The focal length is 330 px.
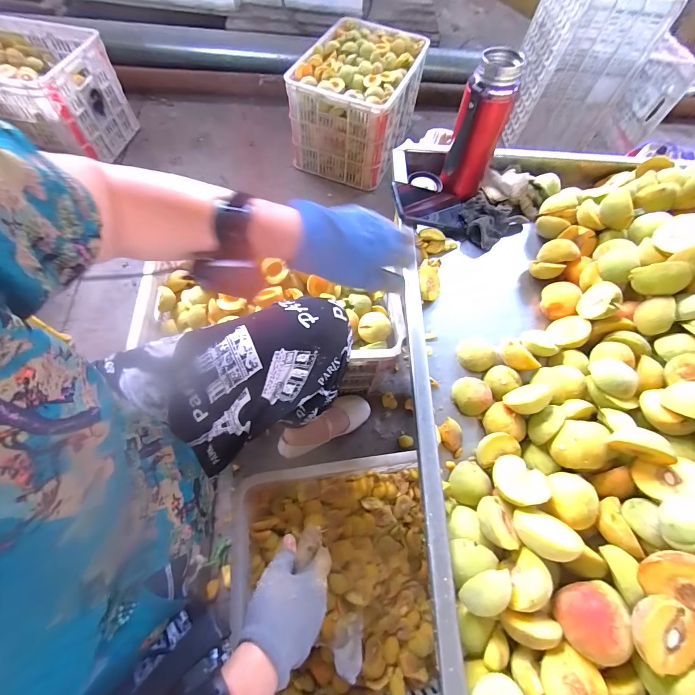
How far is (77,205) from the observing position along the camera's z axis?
23.1 cm

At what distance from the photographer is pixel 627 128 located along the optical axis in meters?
1.344

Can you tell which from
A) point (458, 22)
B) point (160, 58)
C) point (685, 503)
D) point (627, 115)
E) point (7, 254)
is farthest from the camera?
point (458, 22)

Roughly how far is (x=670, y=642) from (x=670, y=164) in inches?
28.35

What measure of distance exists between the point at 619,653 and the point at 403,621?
13.87 inches

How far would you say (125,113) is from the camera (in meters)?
1.300

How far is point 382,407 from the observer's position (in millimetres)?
862

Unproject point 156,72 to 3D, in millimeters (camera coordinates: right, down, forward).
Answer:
(-800, -1148, 1391)

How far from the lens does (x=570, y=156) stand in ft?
2.143

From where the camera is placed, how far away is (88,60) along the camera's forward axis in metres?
1.134

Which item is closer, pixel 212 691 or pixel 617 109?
pixel 212 691

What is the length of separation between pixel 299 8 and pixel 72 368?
6.084 feet

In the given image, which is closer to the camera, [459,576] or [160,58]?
[459,576]

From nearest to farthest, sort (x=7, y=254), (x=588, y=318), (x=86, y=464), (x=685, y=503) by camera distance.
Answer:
(x=7, y=254) → (x=86, y=464) → (x=685, y=503) → (x=588, y=318)

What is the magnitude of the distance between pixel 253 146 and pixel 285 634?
5.169ft

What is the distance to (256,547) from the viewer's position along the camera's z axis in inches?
20.54

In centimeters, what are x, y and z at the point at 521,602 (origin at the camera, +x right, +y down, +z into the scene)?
(17.1, 25.0, 32.6)

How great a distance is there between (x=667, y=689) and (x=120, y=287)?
128.1 centimetres

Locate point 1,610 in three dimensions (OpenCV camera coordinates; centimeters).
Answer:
(-17.0, 12.9, 16.4)

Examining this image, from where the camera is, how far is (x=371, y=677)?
49.7 cm

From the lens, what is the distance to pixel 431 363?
499 mm

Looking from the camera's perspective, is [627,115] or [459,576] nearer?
[459,576]

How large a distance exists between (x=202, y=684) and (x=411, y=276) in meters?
0.444
